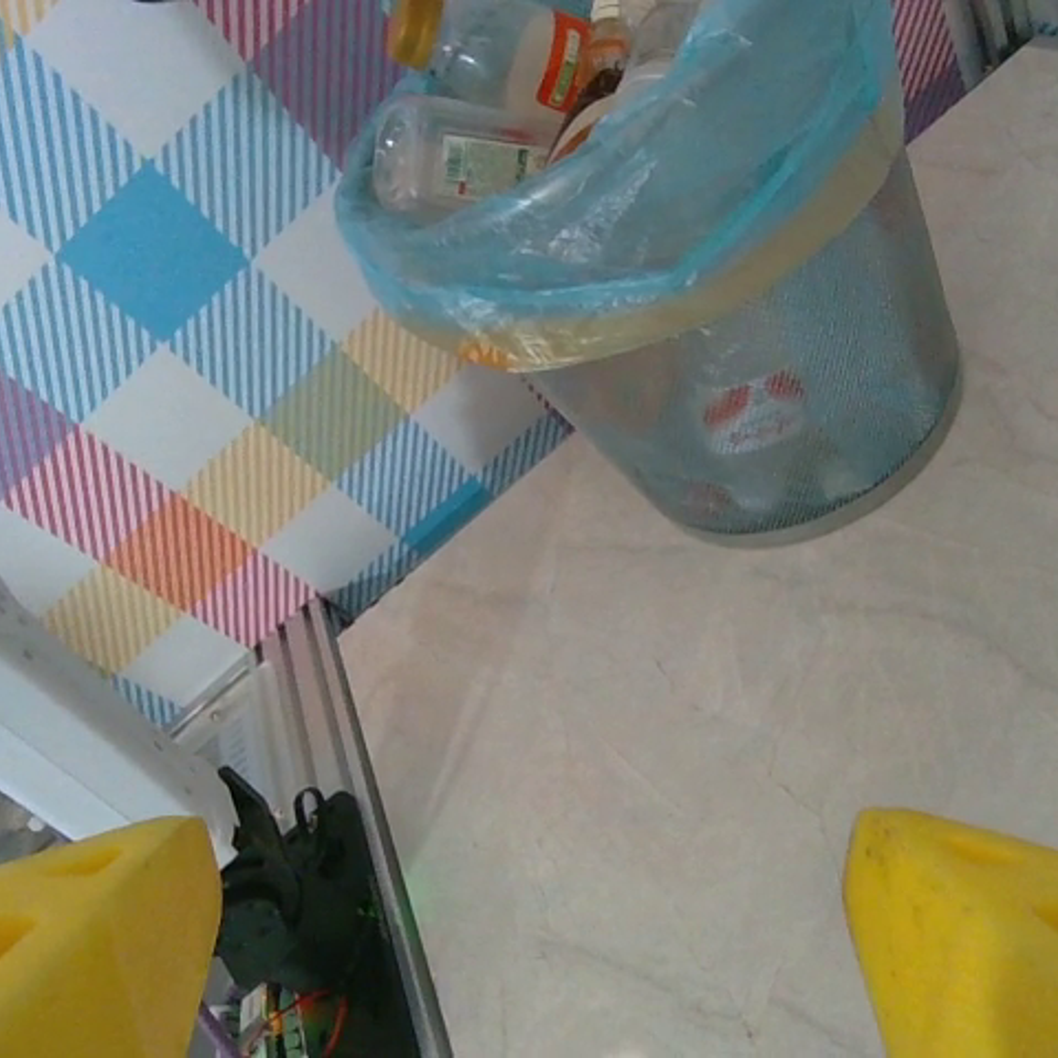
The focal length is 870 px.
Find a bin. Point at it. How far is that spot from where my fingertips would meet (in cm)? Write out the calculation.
Where the fingertips would meet: at (528, 858), depth ~ 9.3 cm
Bin: at (713, 285), depth ~ 36.0 cm
Ahead = object depth - fingertip depth = 36.0 - 9.3 = 26.7 cm
Right of the fingertips ~ 8.1 cm
Down from the fingertips ~ -13.8 cm
Total distance = sqrt(ahead**2 + right**2 + down**2) = sqrt(26.7**2 + 8.1**2 + (-13.8)**2) = 31.1 cm
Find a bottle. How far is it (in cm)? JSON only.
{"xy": [508, 54], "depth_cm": 44.2}
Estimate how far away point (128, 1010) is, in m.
0.07
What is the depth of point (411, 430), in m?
0.72
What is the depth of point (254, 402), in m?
0.66
